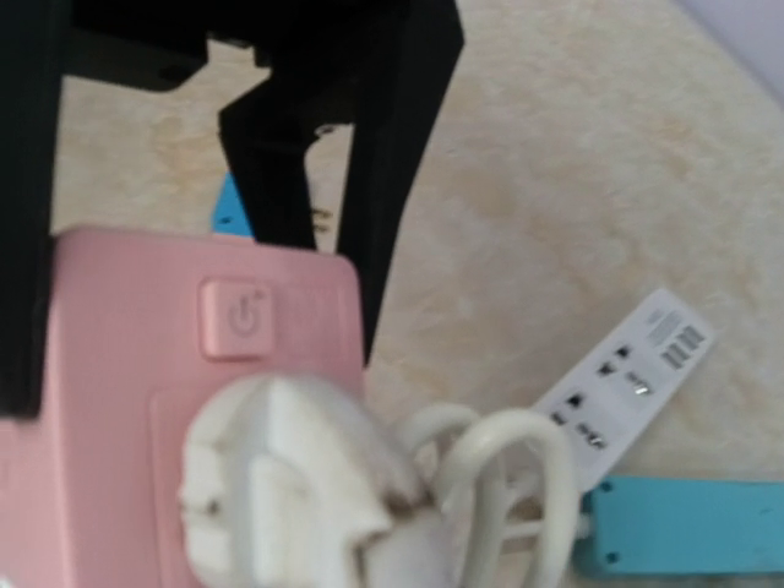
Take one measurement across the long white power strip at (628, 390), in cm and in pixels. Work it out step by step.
Physical size ≈ 5.2 cm
Endpoints: (591, 353), (654, 416)
Size in the image = sqrt((654 - 591)^2 + (416 - 353)^2) = 89 px
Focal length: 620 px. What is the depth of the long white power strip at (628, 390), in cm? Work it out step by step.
Depth = focal length * physical size / size in the image = 620 * 5.2 / 89 = 36.2 cm
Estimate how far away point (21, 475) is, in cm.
7.9
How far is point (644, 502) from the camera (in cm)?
29.8
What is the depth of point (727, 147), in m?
0.505
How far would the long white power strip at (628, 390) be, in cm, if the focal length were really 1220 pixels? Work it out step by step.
Depth = focal length * physical size / size in the image = 1220 * 5.2 / 89 = 71.3 cm
